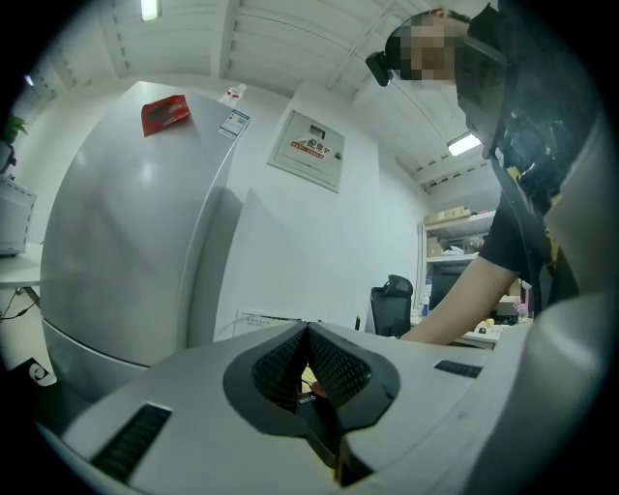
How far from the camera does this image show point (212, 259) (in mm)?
747

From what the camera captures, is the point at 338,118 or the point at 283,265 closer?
the point at 283,265

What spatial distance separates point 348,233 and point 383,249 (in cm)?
65.9

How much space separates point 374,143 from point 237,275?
1.585 m

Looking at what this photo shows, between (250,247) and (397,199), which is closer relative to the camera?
(250,247)

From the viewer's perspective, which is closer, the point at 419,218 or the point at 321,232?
the point at 321,232

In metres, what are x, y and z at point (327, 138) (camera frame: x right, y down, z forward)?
(0.140, -0.804, 0.911)

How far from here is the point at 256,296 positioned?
0.644 meters

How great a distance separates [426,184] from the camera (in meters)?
2.020

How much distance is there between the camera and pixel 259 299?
2.125 feet

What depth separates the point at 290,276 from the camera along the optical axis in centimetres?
71.9

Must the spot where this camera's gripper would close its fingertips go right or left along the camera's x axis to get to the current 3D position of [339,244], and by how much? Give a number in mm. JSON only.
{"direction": "right", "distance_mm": 181}

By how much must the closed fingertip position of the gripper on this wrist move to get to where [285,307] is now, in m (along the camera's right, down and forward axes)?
(-0.120, 0.243, 0.583)

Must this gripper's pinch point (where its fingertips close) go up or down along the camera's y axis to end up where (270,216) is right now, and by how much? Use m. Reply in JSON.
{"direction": "up", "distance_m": 0.216}

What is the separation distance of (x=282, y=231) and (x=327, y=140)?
2.515 feet

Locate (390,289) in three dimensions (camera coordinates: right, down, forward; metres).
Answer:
(0.591, 0.296, 0.951)

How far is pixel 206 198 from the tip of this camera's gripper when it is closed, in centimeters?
40.0

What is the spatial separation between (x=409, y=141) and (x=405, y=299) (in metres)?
1.948

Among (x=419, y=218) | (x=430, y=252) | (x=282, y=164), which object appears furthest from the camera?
(x=419, y=218)

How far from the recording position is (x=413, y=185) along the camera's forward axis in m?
1.827

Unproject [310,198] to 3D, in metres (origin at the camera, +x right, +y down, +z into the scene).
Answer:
(0.015, -0.286, 0.806)

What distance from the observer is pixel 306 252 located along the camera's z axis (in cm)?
76.3

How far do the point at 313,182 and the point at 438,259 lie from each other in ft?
5.600

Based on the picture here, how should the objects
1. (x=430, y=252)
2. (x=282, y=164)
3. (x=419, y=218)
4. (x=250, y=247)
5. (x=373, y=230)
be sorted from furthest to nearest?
(x=419, y=218) > (x=430, y=252) > (x=373, y=230) > (x=282, y=164) > (x=250, y=247)

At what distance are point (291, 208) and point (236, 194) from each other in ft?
1.302

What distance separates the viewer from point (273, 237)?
0.701m

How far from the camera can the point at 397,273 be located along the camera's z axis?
4.618 ft
